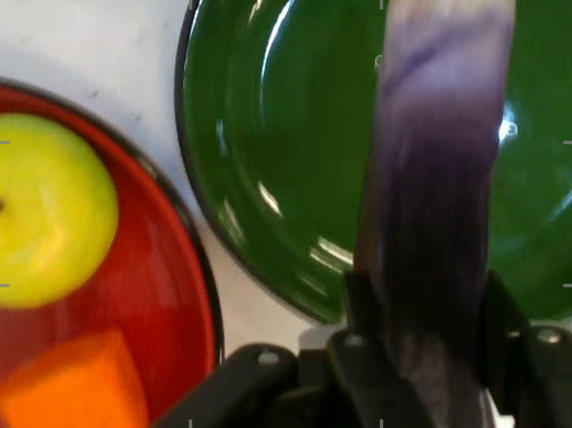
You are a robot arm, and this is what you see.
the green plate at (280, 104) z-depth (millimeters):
352
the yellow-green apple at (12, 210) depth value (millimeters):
309
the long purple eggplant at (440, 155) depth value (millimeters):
161
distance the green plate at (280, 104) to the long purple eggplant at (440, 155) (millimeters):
198
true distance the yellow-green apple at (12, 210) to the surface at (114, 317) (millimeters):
87
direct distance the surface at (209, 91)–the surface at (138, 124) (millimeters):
47
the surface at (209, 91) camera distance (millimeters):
341
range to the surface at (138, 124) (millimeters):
369
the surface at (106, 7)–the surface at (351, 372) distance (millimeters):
285
